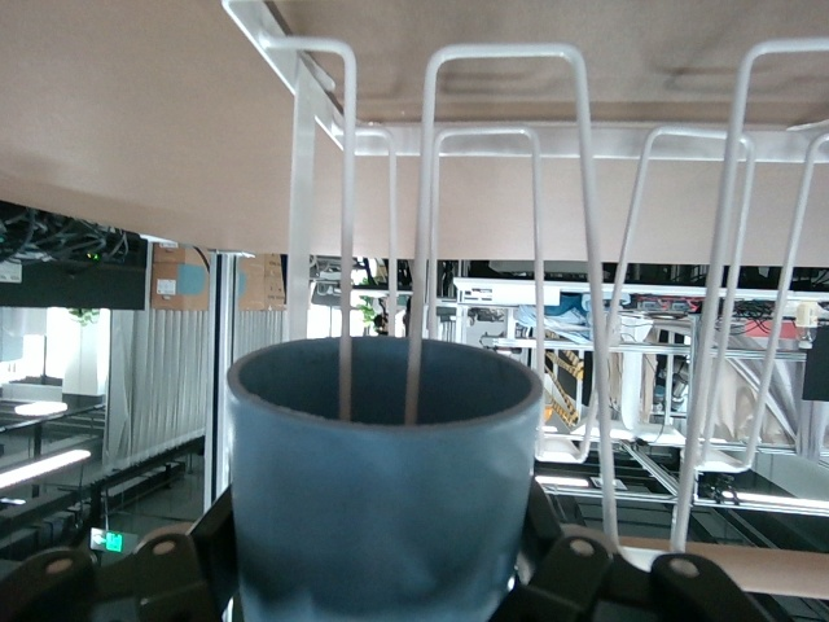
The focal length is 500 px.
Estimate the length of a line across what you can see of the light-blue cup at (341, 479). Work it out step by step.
Physical size ≈ 6.2 cm
Endpoints: (233, 479), (530, 479)
Apparent size = 530 − 233 = 297 px
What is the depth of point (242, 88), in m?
0.21
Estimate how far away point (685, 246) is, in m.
0.60
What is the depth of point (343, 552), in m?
0.09
